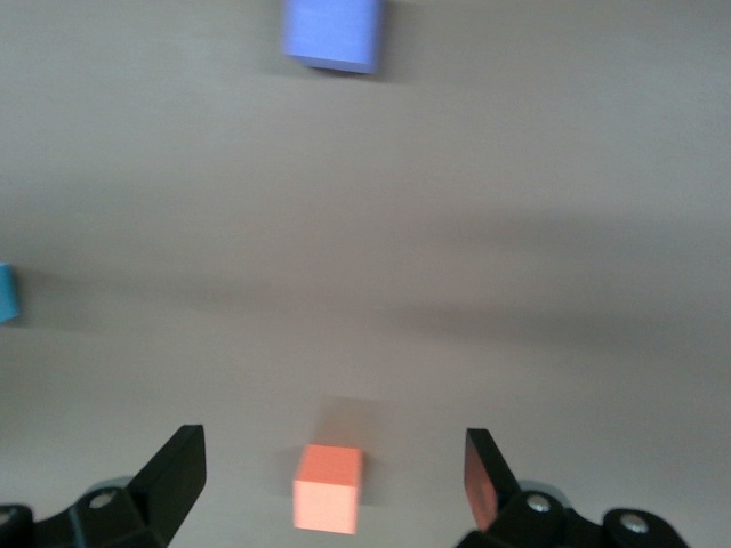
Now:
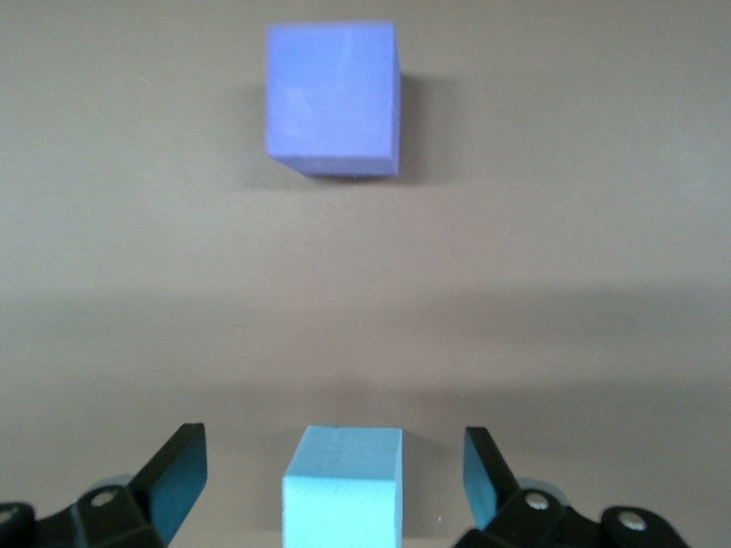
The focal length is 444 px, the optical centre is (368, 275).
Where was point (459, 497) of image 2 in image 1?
[394, 295]
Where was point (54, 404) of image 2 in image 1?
[122, 219]
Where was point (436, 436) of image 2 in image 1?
[382, 256]
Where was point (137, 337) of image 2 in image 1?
[183, 176]
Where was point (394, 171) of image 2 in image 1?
[368, 71]
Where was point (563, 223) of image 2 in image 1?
[479, 118]
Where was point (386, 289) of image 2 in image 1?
[357, 154]
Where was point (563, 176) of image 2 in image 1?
[483, 85]
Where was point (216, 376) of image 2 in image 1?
[238, 206]
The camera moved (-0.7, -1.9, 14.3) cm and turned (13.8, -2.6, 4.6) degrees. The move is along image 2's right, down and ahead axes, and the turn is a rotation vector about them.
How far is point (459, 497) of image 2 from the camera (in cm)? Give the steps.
In image 1: (394, 295)
Lens distortion: small
With the camera's turn undone = (394, 295) rotated by (-13.8, 2.6, -4.6) degrees = (422, 403)
Shift in y = 403 - 497 = -94 px
Pixels from centre = 403 - 275 = 128 px
Depth = (focal length × move down - pixels from centre × move ahead) / shift = (444 × (-1.9) - 128 × 14.3) / (-94) = (-843.6 - 1830.4) / (-94) = -2674 / (-94) = 28.4 cm
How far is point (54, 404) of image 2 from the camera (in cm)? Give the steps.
In image 1: (122, 219)
Lens distortion: small
With the camera's turn undone = (122, 219) rotated by (-13.8, 2.6, -4.6) degrees = (147, 345)
Shift in x = 147 - 54 = 93 px
Pixels from centre = 147 - 368 = -221 px
Depth = (focal length × move right - pixels from centre × move ahead) / shift = (444 × (-0.7) - (-221) × 14.3) / 93 = (-310.8 - (-3160.3)) / 93 = 2849.5 / 93 = 30.6 cm
